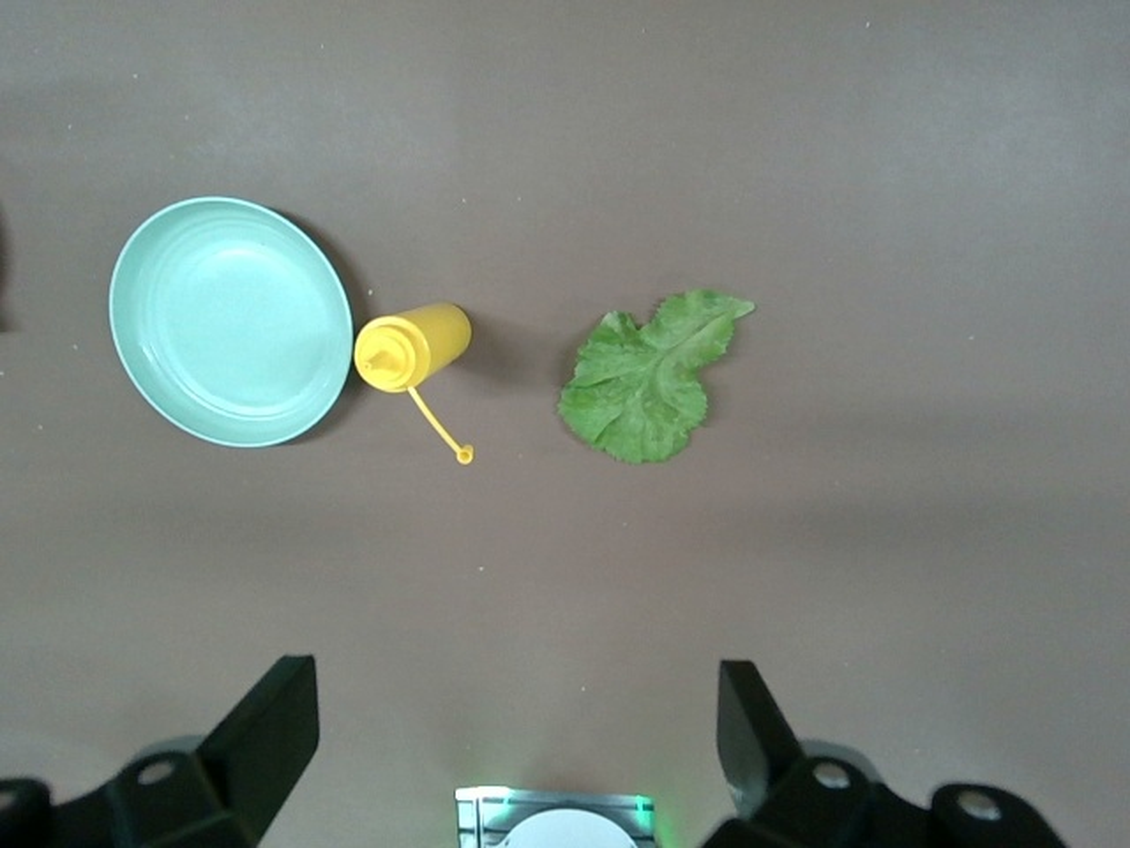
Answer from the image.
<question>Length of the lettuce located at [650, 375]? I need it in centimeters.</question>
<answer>14.1 cm.</answer>
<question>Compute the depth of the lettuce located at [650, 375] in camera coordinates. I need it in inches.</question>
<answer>21.4 in.</answer>
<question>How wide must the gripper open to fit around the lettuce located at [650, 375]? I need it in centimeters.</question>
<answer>9.9 cm.</answer>
